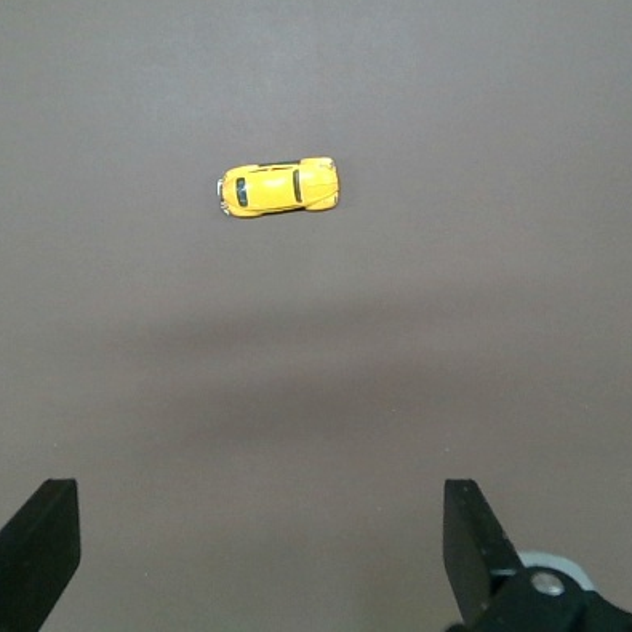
In the end effector frame, the vertical misalignment between the approach axis and the yellow beetle car @ 292,184 is 9.0 cm up.
In camera coordinates, the yellow beetle car @ 292,184 has a depth of 55.5 cm.
